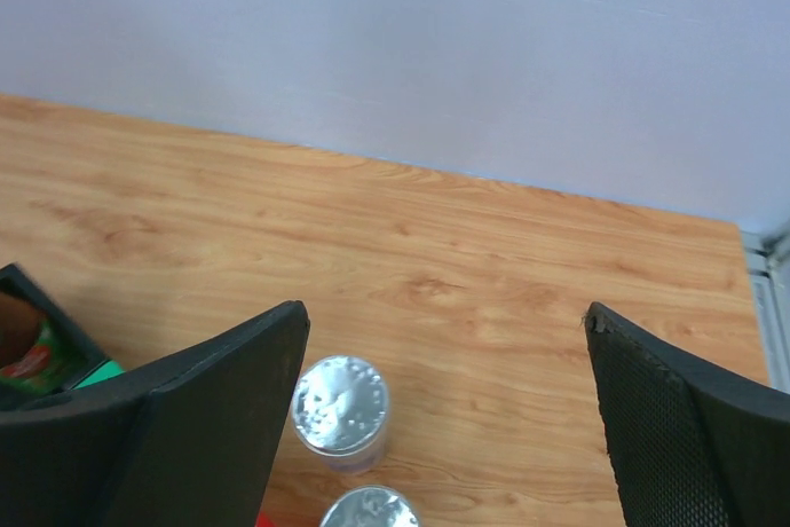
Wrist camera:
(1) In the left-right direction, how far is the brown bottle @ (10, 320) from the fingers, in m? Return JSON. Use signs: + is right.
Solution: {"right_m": -0.296}
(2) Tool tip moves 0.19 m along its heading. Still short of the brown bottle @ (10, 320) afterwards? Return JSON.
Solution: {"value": false}
